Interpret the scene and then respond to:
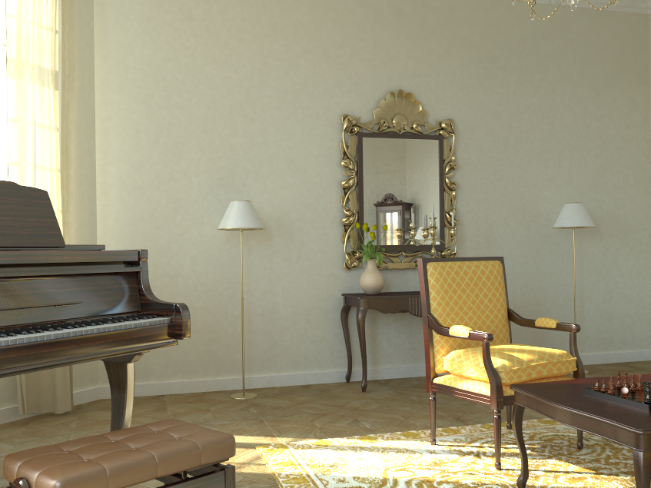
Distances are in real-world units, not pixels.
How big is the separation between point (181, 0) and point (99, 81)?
0.95m

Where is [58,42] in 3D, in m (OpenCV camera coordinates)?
(-1.91, -1.44, 4.91)

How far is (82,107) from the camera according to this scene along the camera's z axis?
533 centimetres

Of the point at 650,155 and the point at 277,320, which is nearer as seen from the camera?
the point at 277,320

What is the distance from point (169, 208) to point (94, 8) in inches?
66.1

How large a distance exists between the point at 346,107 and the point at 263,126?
30.0 inches

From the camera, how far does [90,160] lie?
17.7 feet

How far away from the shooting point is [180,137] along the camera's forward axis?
5611mm

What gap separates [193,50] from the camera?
5.65m

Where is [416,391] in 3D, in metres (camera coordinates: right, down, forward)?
(0.73, 1.19, 5.47)

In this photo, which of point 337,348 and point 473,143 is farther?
point 473,143

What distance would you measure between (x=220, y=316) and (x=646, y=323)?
4255mm

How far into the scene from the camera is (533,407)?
118 inches

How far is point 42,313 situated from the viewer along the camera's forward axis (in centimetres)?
267

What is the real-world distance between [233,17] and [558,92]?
316cm

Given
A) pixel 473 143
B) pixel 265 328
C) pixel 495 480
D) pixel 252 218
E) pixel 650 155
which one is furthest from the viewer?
pixel 650 155

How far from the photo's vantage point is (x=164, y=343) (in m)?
2.98

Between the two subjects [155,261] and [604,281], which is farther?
[604,281]

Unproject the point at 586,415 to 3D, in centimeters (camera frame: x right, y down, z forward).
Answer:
(101, 66, 261)

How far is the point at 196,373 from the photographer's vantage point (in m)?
5.61

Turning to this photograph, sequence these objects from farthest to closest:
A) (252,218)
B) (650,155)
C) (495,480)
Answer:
(650,155) → (252,218) → (495,480)

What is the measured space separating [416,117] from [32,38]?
10.4ft

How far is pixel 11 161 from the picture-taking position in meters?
4.58
